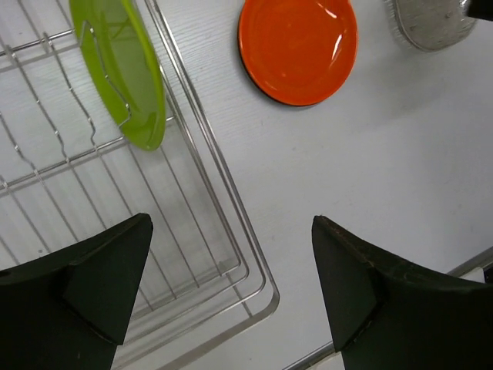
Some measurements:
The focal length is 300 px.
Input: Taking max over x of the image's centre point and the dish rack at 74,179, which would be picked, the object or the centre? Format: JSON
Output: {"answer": "the centre"}
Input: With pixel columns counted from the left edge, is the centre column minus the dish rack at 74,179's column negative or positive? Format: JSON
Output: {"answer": "positive"}
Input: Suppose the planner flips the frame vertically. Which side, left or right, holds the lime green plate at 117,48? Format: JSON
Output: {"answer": "left"}
